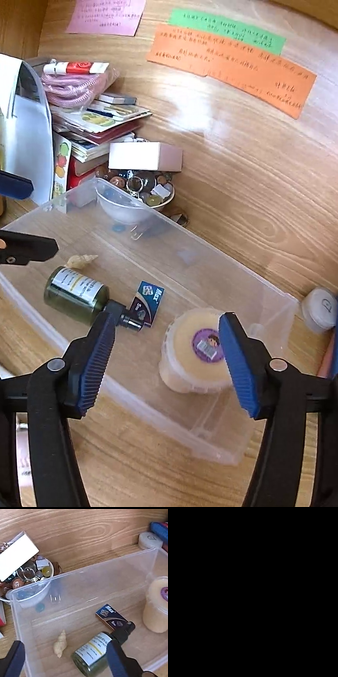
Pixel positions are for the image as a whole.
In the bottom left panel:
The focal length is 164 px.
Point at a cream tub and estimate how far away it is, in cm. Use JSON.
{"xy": [165, 603], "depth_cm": 18.4}
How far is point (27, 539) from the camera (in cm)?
21.0
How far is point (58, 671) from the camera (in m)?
0.211
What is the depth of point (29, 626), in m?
0.250
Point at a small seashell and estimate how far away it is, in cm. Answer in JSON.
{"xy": [60, 644], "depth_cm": 22.0}
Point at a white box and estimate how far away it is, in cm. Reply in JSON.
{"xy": [13, 558], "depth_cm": 21.7}
